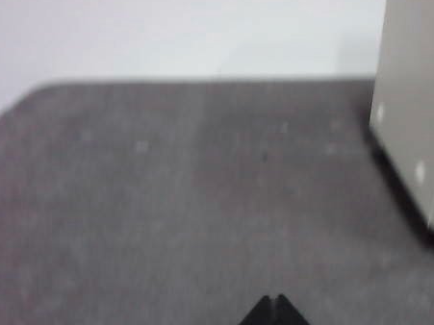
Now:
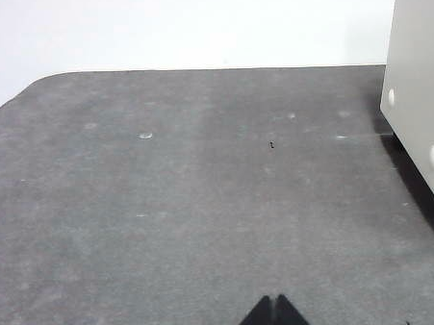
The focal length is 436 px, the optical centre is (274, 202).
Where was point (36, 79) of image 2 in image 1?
[30, 86]
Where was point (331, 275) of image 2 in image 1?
[321, 284]
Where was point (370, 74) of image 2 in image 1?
[360, 87]
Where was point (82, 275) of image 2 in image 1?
[80, 283]
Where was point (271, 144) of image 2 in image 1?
[265, 155]
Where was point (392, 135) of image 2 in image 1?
[381, 148]
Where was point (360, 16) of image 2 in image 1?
[351, 31]
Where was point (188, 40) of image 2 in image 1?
[183, 52]
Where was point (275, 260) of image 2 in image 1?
[268, 269]
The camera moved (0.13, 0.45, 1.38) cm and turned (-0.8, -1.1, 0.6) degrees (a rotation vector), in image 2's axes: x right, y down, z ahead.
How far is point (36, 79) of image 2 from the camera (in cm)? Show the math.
Same point in image 1: (30, 86)
Lens distortion: small
Without the rotation = (30, 86) rotated by (0.8, 1.1, -0.6) degrees = (39, 83)
Parallax in y = 83 − 79 = 4 px, too small to triangulate
Depth by eye ≈ 68.7 cm
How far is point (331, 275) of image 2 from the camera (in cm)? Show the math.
Same point in image 1: (321, 284)
Lens distortion: small
Without the rotation = (321, 284) rotated by (0.8, 1.1, -0.6) degrees = (330, 277)
Parallax in y = 277 − 275 = 2 px, too small to triangulate
Depth by eye ≈ 30.4 cm
